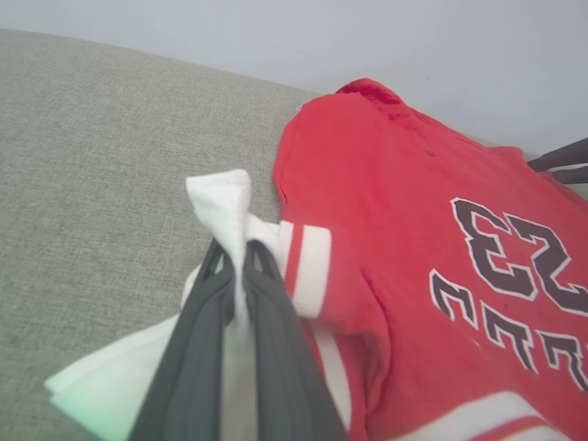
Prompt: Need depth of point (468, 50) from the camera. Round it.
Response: 49 cm.

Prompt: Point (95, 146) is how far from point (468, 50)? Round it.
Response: 55 cm.

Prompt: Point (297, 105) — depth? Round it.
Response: 31 cm.

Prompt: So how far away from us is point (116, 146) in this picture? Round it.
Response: 18 cm.

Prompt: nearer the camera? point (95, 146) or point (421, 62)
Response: Point (95, 146).

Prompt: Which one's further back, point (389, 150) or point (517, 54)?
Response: Point (517, 54).

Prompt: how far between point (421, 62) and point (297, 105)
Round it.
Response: 31 cm.

